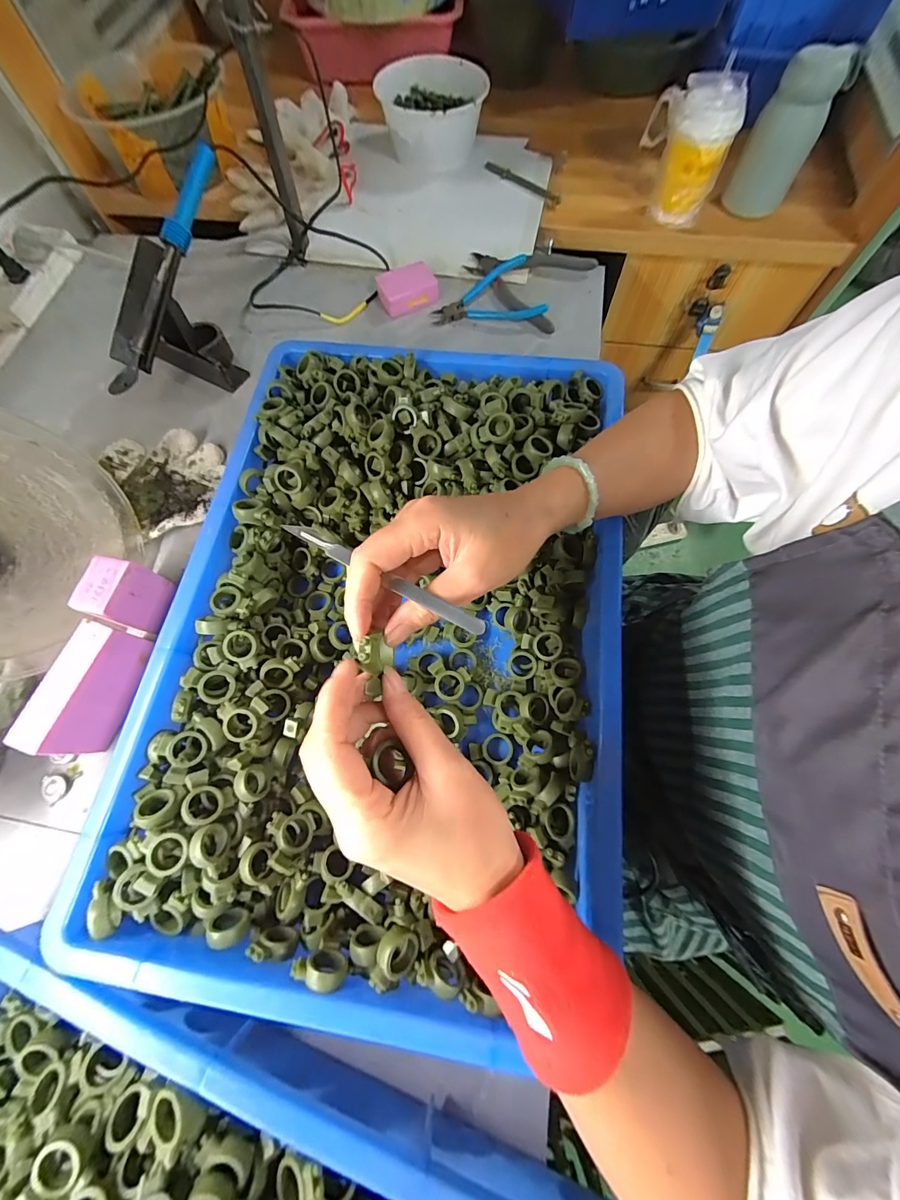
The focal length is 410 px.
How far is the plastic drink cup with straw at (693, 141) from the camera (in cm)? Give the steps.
Opposite edges: (734, 52), (654, 220)
Actual size ≈ 25.0 cm
Size in pixels = √((734 − 654)² + (220 − 52)²) = 186 px
Depth = focal length × actual size / size in pixels = 410 × 25.0 / 186 = 55.1 cm
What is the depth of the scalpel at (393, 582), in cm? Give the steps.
Opposite edges: (284, 526), (484, 632)
Actual size ≈ 13.3 cm
Size in pixels = √((484 − 284)² + (632 − 526)²) = 226 px
Depth = focal length × actual size / size in pixels = 410 × 13.3 / 226 = 24.1 cm
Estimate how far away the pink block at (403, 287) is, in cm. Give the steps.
Opposite edges: (378, 298), (438, 281)
Actual size ≈ 8.7 cm
Size in pixels = √((438 − 378)² + (298 − 281)²) = 62 px
Depth = focal length × actual size / size in pixels = 410 × 8.7 / 62 = 57.5 cm
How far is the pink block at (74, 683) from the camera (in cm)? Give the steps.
Opposite edges: (128, 632), (47, 756)
Actual size ≈ 13.3 cm
Size in pixels = √((128 − 47)² + (756 − 632)²) = 148 px
Depth = focal length × actual size / size in pixels = 410 × 13.3 / 148 = 36.8 cm
